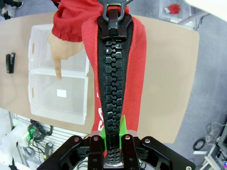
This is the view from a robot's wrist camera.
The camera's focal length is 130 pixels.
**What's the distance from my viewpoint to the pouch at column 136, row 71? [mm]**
136 millimetres

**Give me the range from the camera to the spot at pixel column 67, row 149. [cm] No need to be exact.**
9 centimetres

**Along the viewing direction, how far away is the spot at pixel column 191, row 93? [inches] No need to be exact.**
56 inches

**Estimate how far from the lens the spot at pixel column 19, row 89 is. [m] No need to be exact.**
0.60 metres

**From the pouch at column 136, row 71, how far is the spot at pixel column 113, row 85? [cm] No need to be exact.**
5 centimetres

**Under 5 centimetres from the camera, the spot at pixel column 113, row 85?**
no

